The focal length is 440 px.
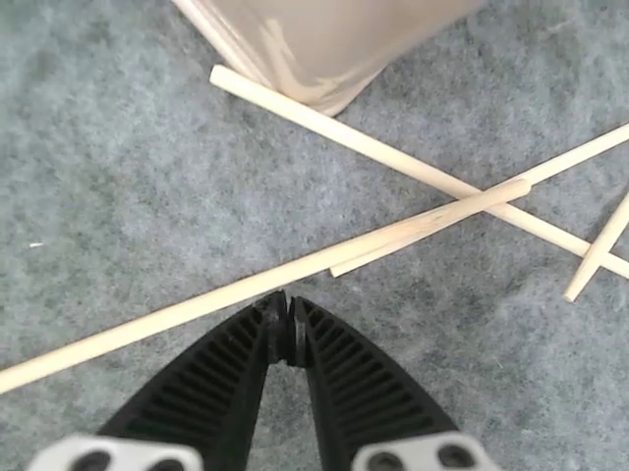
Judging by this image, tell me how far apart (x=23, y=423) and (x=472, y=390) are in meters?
0.14

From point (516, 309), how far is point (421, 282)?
40 mm

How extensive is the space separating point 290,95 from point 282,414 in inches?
3.99

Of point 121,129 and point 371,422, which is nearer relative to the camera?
point 371,422

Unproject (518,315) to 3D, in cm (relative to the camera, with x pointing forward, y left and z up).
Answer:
(16.5, -7.2, -3.0)

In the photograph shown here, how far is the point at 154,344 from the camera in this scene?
0.13 m

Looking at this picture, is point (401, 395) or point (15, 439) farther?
point (15, 439)

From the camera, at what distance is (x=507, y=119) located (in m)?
0.16

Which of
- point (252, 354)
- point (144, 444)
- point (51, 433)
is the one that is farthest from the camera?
point (51, 433)

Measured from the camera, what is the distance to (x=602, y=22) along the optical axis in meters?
0.17

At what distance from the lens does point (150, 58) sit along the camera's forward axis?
127 mm

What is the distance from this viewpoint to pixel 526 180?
6.32 inches

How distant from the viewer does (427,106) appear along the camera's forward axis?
15.3 centimetres

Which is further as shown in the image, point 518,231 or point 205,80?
point 518,231

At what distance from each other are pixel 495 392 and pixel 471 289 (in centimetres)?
4.0

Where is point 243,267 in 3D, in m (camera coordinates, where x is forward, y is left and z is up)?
(0.138, 0.025, -0.010)

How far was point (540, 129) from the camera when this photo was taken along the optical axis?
0.17 metres

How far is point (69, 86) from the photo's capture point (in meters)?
0.12

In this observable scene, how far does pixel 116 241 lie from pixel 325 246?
2.46 inches

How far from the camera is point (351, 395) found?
92 mm

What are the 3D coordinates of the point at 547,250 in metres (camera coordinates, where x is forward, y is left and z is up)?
(0.167, -0.084, -0.006)

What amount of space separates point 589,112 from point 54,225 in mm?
187

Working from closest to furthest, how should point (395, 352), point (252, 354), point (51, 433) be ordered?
point (252, 354), point (51, 433), point (395, 352)
